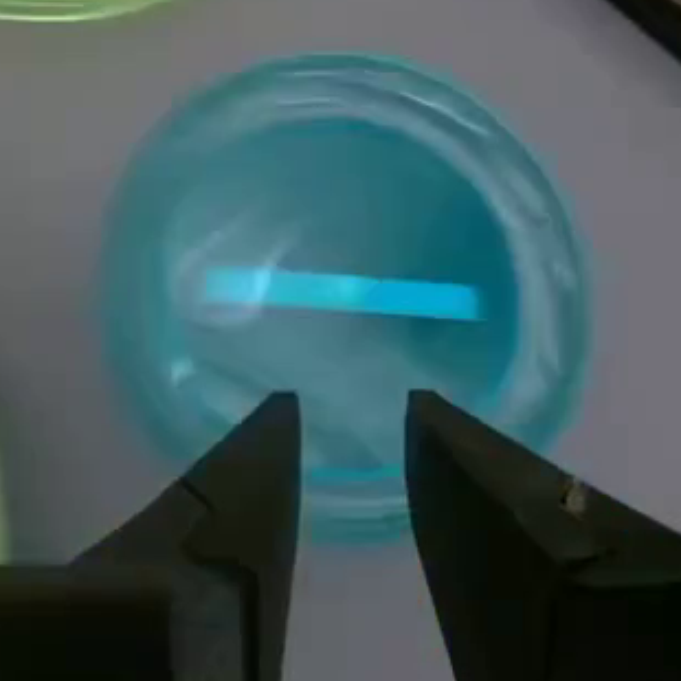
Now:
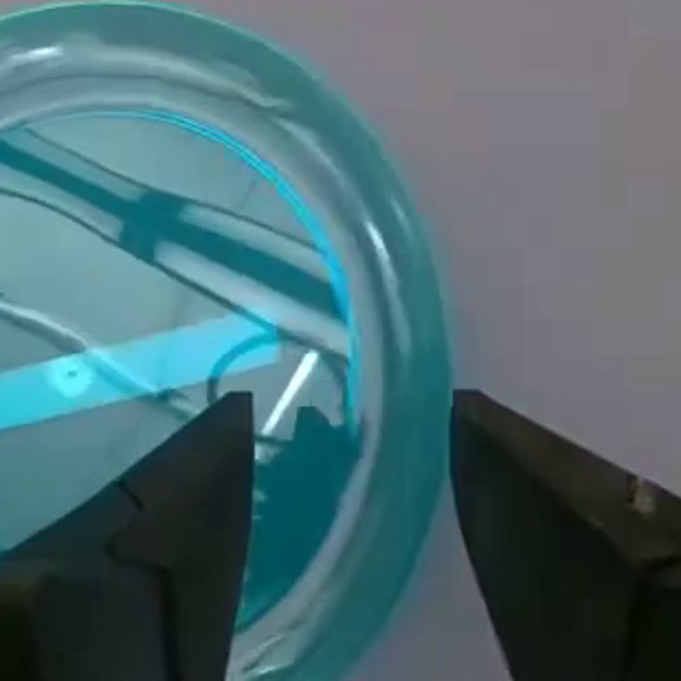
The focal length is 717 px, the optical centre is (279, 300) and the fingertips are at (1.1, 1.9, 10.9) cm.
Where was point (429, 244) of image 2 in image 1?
[586, 279]
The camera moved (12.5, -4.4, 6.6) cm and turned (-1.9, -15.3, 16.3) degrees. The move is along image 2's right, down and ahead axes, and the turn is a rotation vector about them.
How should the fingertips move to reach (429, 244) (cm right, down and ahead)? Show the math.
In image 1: (586, 279)
Lens distortion: small
Corrected for the turn = (586, 279) rotated by (1.9, 15.3, -16.3) degrees = (821, 119)
Shift in x = 821 - 429 = 392 px
Pixels from centre = 821 - 279 = 542 px
Depth = (focal length · move right - pixels from centre · move ahead) / shift = (717 · 12.5 - 542 · 6.6) / 392 = (8962.5 - 3577.2) / 392 = 5385.3 / 392 = 13.7 cm
Right of the camera = (x - centre x) · depth / focal length = (429 - 279) · 13.7 / 717 = 2.9 cm
Down from the camera = (y - centre y) · depth / focal length = (244 - 300) · 13.7 / 717 = -1.1 cm
Offset = (right, down, depth) - fingertips = (2.9, -1.1, 13.7) - (1.1, 1.9, 10.9) = (1.8, -3.0, 2.8) cm
Between the fingers? no
